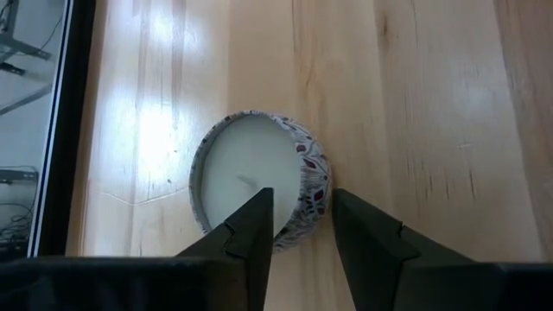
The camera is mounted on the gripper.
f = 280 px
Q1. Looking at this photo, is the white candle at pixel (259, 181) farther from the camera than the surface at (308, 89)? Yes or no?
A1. No

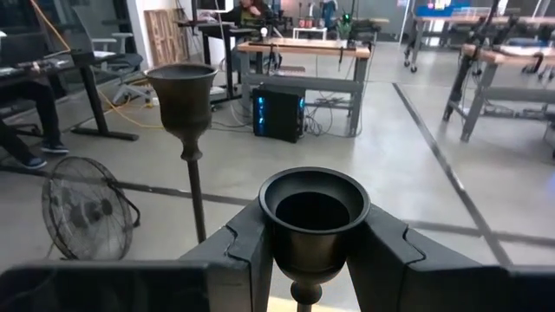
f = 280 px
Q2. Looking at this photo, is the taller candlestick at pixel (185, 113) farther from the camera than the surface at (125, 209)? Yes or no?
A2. No

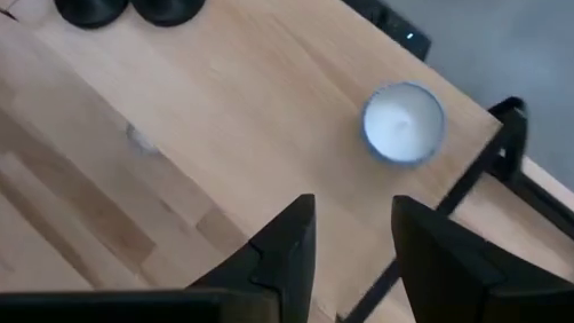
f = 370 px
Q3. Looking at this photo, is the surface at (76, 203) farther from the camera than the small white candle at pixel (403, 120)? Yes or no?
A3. Yes

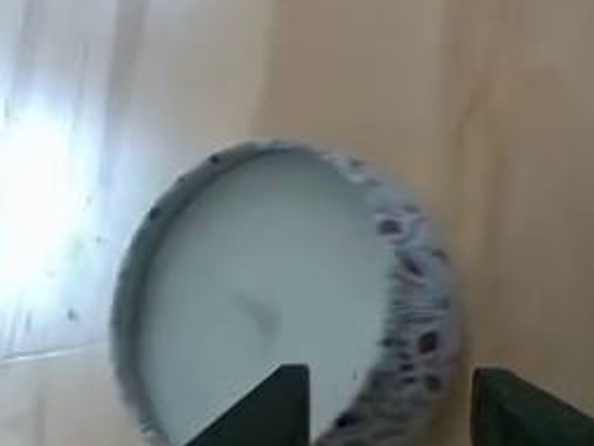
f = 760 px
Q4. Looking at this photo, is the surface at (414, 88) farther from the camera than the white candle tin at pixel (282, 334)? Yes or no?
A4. Yes

